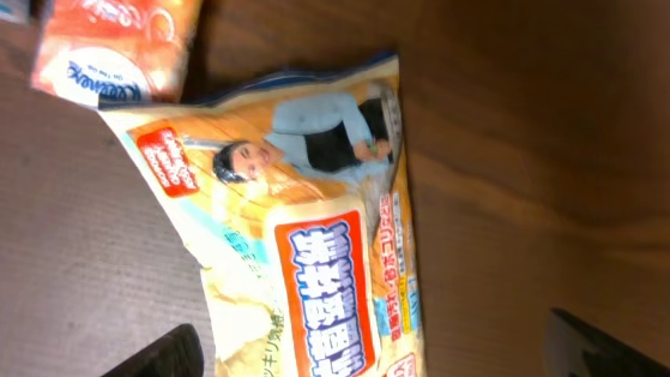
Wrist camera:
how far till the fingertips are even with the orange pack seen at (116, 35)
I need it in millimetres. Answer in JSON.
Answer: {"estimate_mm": 97}
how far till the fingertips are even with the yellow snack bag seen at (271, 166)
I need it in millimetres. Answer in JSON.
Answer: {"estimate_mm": 81}
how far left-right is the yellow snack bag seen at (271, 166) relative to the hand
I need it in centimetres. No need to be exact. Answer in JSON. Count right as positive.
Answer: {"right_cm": -4}
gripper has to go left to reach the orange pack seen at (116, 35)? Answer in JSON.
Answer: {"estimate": true}
